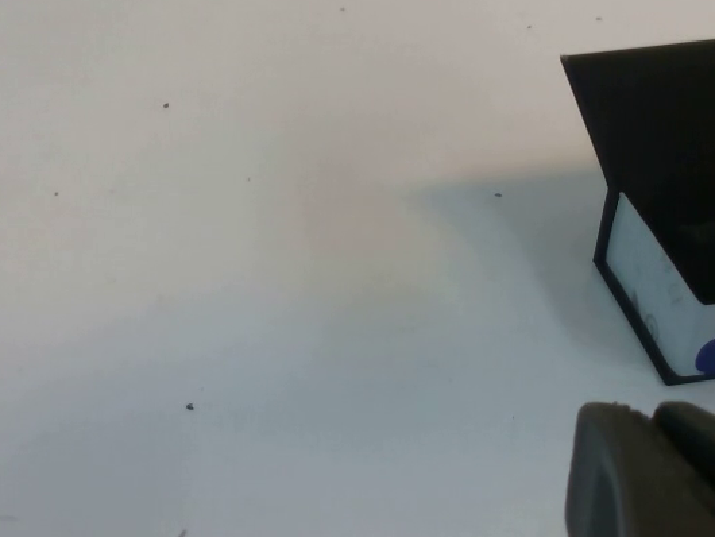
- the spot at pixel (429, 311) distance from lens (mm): 356
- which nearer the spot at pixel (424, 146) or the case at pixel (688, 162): case at pixel (688, 162)
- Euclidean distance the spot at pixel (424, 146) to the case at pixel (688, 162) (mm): 161
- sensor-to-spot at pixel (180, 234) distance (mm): 408
